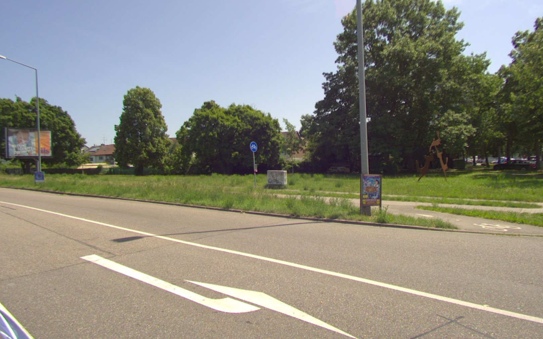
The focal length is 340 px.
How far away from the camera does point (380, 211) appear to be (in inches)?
401

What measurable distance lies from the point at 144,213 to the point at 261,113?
142 ft

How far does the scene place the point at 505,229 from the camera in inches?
304

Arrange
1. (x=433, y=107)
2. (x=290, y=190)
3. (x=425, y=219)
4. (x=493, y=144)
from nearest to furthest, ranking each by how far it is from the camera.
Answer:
(x=425, y=219), (x=290, y=190), (x=433, y=107), (x=493, y=144)

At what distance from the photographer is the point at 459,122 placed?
1371 inches

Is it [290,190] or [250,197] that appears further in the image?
[290,190]

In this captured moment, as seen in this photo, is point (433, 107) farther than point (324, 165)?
No

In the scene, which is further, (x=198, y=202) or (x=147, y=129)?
(x=147, y=129)

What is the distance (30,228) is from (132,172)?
6069 cm

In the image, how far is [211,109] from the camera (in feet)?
175

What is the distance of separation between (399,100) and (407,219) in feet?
104

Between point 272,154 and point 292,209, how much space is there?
37549 mm

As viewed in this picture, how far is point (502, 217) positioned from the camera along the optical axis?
29.3 ft

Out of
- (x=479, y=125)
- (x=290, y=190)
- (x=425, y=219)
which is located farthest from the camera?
(x=479, y=125)

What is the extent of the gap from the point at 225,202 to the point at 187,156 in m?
41.1

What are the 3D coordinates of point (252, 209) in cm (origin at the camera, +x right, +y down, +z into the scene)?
(-65, 132, 1138)

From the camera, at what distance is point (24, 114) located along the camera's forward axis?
6125 centimetres

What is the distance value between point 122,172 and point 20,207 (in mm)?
55871

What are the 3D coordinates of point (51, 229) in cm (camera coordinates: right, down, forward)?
(-567, 151, 875)

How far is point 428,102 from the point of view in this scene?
1380 inches

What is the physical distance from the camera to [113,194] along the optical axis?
60.1 feet

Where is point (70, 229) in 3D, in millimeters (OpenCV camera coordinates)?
(-5291, 1538, 8932)

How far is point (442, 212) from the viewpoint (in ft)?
34.6
